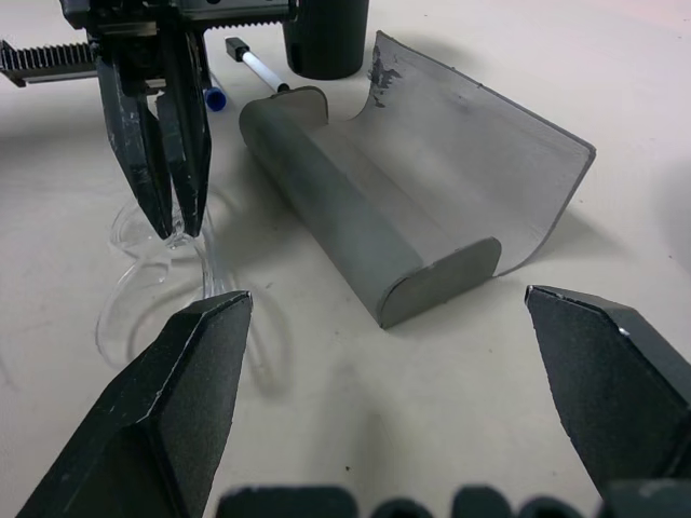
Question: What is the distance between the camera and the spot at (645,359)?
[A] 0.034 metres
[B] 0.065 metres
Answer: B

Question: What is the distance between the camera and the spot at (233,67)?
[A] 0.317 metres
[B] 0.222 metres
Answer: A

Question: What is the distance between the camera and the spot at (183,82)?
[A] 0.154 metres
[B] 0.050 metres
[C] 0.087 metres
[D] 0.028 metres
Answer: A

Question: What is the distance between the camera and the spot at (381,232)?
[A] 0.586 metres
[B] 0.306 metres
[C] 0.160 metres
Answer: C

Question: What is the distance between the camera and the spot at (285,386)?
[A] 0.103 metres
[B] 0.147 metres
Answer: B

